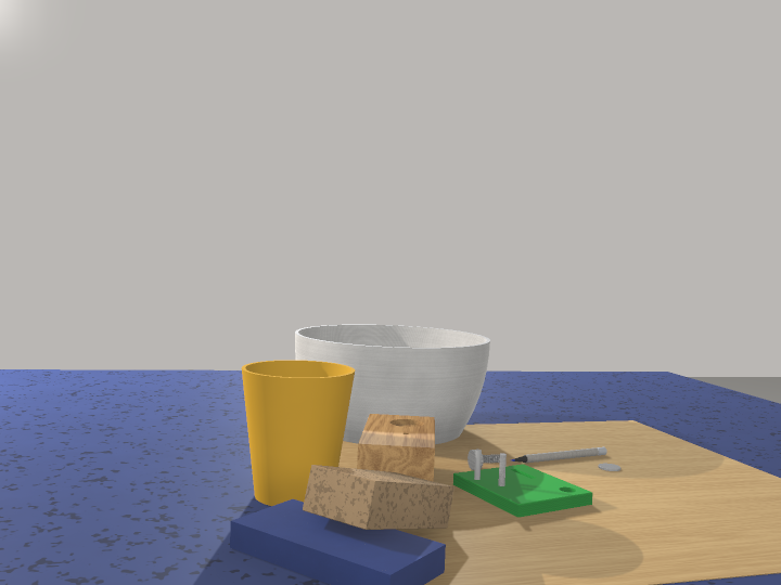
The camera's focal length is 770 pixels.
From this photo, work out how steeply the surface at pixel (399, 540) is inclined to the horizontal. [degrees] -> 0°
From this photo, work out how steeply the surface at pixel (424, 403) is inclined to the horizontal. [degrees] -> 75°
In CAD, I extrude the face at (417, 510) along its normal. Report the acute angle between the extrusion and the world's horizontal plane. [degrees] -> 0°
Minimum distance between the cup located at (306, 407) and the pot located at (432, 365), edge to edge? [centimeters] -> 10.7 cm
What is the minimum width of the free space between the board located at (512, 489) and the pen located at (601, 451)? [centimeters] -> 3.4 cm
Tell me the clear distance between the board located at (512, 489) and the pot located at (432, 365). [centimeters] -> 11.1 cm
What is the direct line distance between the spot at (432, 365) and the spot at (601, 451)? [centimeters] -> 20.0 cm
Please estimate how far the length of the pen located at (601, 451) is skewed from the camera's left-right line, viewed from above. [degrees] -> 26°
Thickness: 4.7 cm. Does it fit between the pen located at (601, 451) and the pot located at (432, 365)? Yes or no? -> Yes
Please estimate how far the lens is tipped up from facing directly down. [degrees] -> 87°
